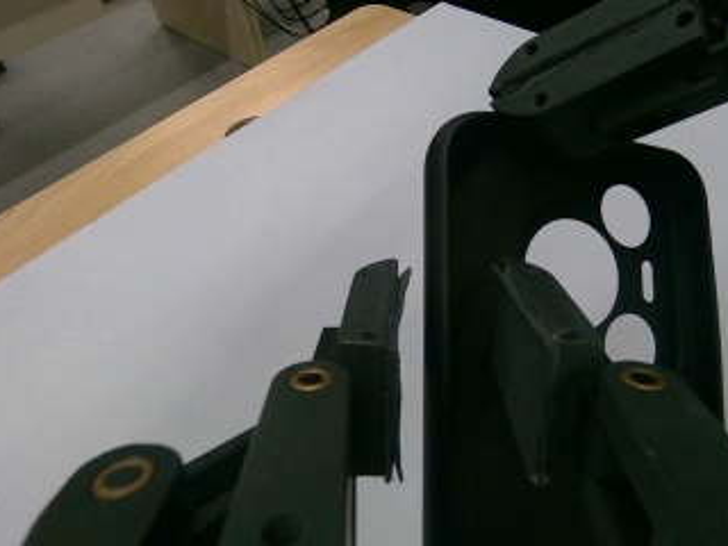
Which is the more distant of point (360, 58) and point (387, 415)?
Point (360, 58).
What's the straight distance from point (360, 58) over to point (685, 219)? A rough figure will do.
Estimated: 0.39 metres.
What's the range from the camera to point (383, 487)? A rough figure will do.
About 0.23 metres from the camera.
In this picture, how far from the camera is point (360, 208)? A rough figure will do.
It's roughly 0.34 metres from the lens.
